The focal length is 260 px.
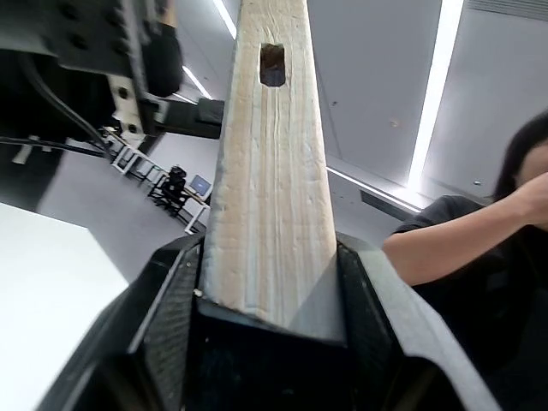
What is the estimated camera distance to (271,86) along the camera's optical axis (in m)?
0.110

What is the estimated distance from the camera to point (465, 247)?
1.261 feet

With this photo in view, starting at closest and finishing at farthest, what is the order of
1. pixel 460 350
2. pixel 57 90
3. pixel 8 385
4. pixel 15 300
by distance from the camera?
1. pixel 460 350
2. pixel 57 90
3. pixel 8 385
4. pixel 15 300

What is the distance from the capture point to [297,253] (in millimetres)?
82

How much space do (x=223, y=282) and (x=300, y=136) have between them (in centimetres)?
6.2

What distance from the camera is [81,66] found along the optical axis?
0.115 metres

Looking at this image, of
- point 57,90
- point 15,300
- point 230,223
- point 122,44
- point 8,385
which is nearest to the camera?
point 230,223

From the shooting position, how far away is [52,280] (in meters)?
0.477

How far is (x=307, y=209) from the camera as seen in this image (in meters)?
0.089

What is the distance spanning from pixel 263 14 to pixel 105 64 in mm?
76

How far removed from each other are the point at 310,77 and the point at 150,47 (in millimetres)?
87

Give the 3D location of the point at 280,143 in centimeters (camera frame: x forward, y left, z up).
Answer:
(10.0, -0.3, 3.0)

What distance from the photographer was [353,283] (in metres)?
0.071

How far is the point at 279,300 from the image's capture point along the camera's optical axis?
0.075m

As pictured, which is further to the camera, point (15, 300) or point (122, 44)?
point (15, 300)

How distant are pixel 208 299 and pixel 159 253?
1.9 cm

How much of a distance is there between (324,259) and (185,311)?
43 millimetres

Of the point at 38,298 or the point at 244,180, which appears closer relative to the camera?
the point at 244,180

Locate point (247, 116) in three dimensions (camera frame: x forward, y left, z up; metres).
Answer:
(0.103, 0.010, 0.042)

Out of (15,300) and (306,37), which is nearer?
(306,37)

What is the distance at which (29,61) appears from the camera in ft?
0.424

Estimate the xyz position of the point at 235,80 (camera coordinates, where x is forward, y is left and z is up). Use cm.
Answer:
(11.0, 1.6, 6.0)

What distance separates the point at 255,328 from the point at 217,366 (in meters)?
0.014
